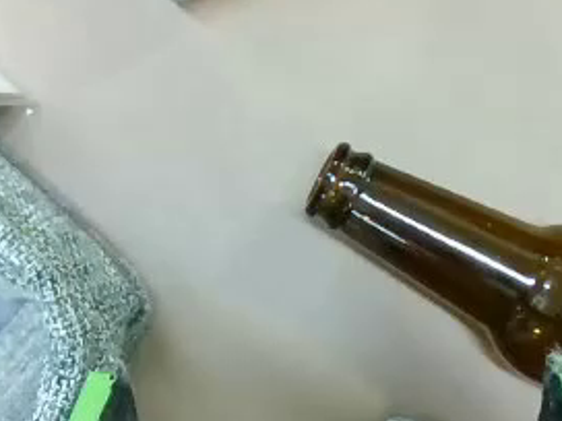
### Does the gap between the lens and the spot at (319,95) exceed 0.2 m?
yes

### What's the depth to the spot at (304,180)? Measure in meters. No need to be exact.
0.26 m

### Measure how far the spot at (410,234) and the spot at (191,139) are from each other. Measure in meters. No need to be exact.
0.08 m

